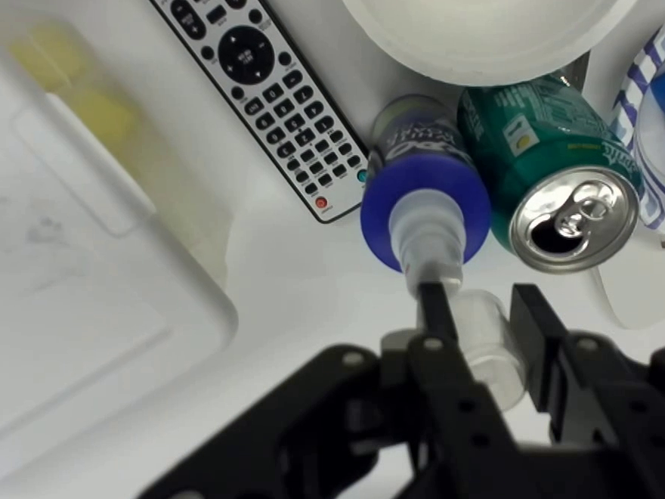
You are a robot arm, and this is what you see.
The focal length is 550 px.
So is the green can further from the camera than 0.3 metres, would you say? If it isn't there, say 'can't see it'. no
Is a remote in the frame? yes
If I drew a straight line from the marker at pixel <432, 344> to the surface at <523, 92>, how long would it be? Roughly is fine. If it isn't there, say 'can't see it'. can't see it
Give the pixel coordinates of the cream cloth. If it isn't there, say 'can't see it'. can't see it
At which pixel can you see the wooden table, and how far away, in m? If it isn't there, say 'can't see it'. can't see it
